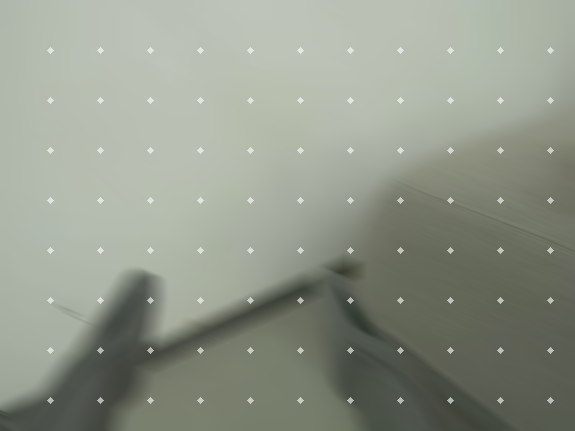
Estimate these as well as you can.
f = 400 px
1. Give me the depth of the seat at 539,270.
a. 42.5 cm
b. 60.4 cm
a. 42.5 cm
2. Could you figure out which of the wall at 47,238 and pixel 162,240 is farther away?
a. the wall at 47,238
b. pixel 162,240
b. pixel 162,240
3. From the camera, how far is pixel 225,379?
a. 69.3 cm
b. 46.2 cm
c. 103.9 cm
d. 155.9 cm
a. 69.3 cm
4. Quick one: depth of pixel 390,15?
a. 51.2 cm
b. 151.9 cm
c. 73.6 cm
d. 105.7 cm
c. 73.6 cm
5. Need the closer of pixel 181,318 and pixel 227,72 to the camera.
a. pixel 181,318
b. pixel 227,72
b. pixel 227,72
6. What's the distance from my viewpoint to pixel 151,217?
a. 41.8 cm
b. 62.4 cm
b. 62.4 cm
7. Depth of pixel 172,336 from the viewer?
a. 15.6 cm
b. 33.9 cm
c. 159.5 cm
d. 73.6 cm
d. 73.6 cm
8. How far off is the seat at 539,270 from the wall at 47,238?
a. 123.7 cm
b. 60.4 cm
b. 60.4 cm
